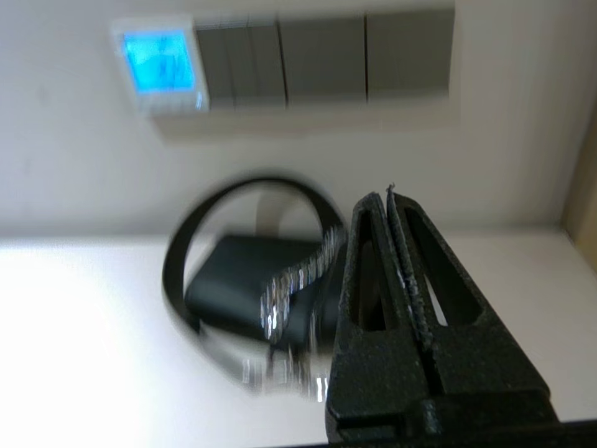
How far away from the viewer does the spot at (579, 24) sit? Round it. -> Around 36 centimeters.
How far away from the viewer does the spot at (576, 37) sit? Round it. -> Around 37 centimeters.
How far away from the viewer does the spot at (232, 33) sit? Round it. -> Around 41 centimeters.
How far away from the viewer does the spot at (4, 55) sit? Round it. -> Around 47 centimeters.
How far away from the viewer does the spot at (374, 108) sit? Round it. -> Around 45 centimeters.
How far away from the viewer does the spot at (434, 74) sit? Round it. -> Around 41 centimeters.
